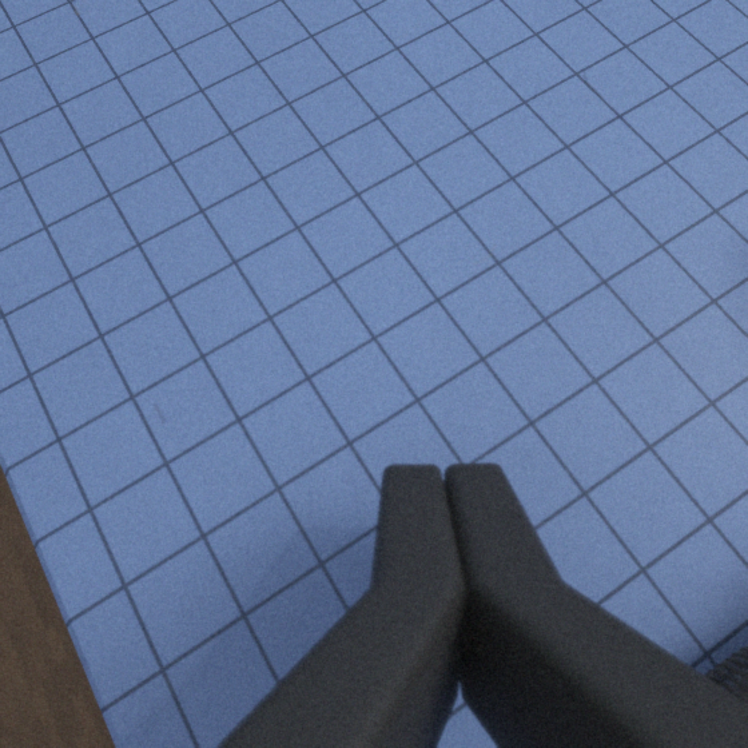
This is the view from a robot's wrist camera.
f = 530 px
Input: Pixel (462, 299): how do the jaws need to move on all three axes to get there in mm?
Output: right by 8 mm, up by 27 mm, forward by 38 mm
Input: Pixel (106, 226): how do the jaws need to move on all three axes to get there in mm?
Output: left by 71 mm, up by 40 mm, forward by 53 mm
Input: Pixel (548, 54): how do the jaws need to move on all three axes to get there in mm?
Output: right by 33 mm, up by 77 mm, forward by 83 mm
